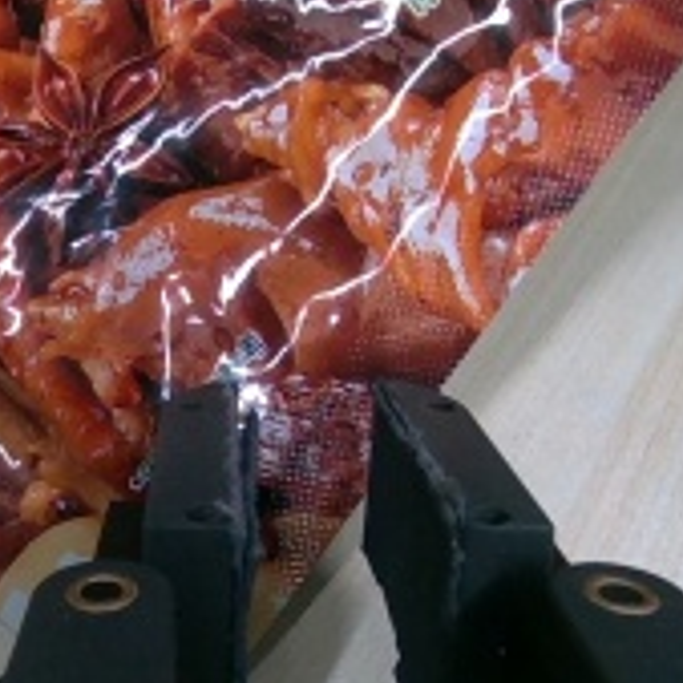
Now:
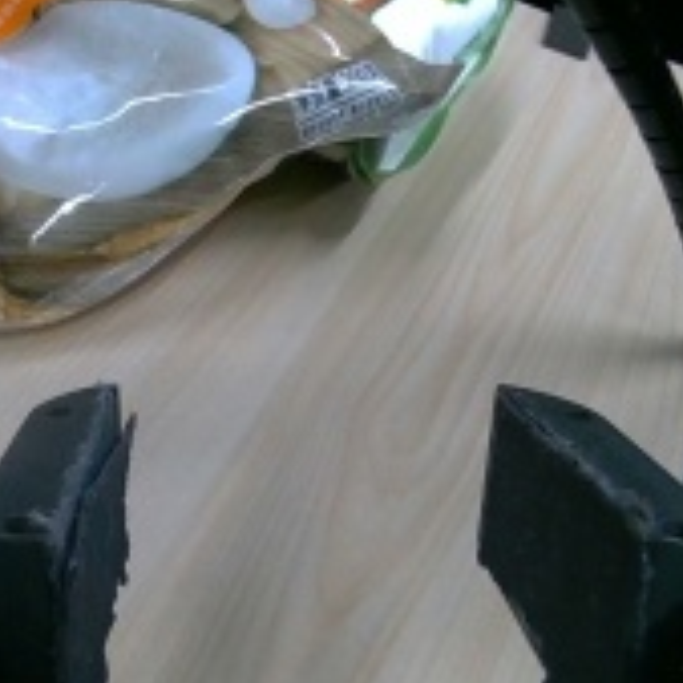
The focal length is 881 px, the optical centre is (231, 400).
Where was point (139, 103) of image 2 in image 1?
out of view
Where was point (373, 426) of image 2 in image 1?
out of view
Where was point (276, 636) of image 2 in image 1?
out of view
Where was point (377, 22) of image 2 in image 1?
out of view
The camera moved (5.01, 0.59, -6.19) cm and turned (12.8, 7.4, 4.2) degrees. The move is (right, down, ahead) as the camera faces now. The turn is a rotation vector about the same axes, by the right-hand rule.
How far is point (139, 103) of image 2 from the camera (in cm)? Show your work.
Match in image 1: out of view, so can't triangulate
Depth ≈ 23.3 cm
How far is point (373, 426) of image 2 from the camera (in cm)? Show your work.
Match in image 1: out of view, so can't triangulate
Depth ≈ 22.4 cm
